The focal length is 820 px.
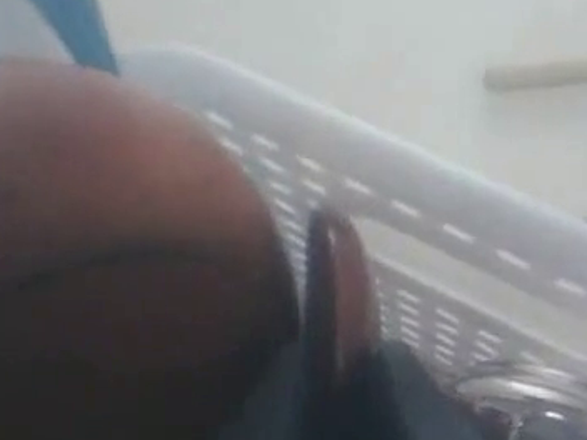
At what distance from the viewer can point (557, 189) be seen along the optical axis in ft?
0.772

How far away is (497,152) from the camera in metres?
0.244

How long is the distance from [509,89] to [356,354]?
0.166 m

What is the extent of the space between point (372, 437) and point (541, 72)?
0.193 m

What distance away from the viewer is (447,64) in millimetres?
260

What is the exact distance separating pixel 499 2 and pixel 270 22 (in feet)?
0.253

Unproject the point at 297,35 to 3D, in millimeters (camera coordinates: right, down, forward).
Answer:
(1, -62, 276)

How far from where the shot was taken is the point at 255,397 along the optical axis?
9.8 centimetres

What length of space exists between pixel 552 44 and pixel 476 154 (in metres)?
0.047

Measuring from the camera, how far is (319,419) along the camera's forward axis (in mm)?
94

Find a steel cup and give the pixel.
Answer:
[536,397]

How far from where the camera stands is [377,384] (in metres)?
0.099

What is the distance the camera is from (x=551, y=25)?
10.20 inches

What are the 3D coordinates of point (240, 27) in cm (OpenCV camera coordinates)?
(-1.8, -6.6, 28.2)

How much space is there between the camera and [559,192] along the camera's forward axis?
235mm
